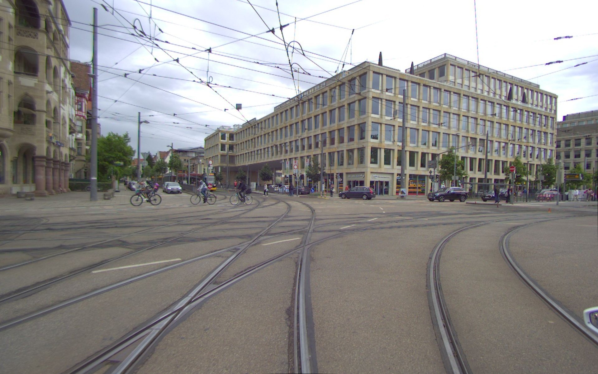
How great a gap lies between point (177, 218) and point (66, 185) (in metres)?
29.5

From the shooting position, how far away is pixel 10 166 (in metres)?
23.6

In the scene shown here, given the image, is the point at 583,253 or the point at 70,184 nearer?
the point at 583,253

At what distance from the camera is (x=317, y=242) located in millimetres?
7963

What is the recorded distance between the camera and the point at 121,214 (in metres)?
13.2

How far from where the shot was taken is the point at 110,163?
4559 cm

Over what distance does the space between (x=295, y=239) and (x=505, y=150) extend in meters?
72.2

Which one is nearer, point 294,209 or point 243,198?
point 294,209

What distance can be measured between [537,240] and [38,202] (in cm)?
2513

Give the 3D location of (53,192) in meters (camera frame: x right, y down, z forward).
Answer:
(-21.73, 0.27, 26.87)

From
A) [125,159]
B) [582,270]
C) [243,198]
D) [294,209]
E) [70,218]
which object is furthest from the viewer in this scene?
[125,159]

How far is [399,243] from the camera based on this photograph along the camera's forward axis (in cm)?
793

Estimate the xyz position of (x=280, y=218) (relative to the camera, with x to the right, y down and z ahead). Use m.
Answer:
(-0.92, 1.20, 13.40)

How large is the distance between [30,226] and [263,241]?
24.6 ft

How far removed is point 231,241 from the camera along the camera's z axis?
313 inches

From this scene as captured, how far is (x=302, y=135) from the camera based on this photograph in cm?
6475

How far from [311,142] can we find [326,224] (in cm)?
5098

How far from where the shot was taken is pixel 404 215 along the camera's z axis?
15.5m

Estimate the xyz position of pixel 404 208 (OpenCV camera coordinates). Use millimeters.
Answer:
(6725, 1187, 20007)

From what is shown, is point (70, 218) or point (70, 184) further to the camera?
point (70, 184)

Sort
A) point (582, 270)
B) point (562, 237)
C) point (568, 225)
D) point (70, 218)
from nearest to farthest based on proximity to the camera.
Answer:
point (582, 270), point (562, 237), point (70, 218), point (568, 225)

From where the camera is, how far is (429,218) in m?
14.6

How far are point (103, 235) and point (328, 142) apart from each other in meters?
50.2
